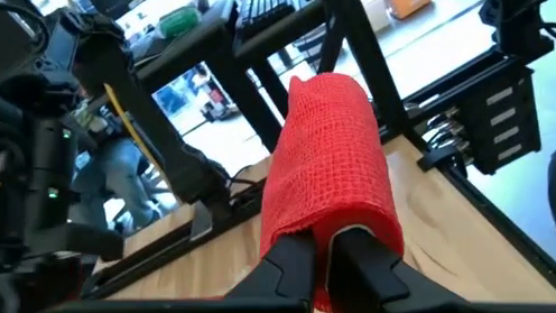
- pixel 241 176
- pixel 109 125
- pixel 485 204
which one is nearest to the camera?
pixel 485 204

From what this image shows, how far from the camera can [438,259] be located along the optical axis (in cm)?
43.3

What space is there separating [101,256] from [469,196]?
1.453 ft

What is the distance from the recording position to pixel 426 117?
2.120ft

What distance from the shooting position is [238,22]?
971 mm

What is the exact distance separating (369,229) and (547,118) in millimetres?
1634

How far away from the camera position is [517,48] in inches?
24.13

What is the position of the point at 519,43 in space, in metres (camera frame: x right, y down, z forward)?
(0.405, -0.189, 0.607)

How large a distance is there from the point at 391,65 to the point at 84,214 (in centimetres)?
217.9

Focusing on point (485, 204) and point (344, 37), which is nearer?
point (485, 204)

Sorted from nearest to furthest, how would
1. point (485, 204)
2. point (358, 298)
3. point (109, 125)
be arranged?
point (358, 298), point (485, 204), point (109, 125)

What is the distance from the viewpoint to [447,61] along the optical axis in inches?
80.55

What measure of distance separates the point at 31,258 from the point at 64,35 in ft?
1.067

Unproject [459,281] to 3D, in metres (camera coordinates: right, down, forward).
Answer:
(0.205, 0.141, 0.400)

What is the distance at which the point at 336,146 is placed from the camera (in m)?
0.110

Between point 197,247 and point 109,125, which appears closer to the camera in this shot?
point 197,247

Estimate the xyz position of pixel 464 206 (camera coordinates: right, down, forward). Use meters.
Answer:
(0.246, 0.067, 0.471)

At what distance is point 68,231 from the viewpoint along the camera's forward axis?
259 millimetres

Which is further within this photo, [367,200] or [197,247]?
[197,247]

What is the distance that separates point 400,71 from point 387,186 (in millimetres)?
2312

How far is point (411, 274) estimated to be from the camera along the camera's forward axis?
0.223 feet

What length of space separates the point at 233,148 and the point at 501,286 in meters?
2.496

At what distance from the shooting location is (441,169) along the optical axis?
0.542 m
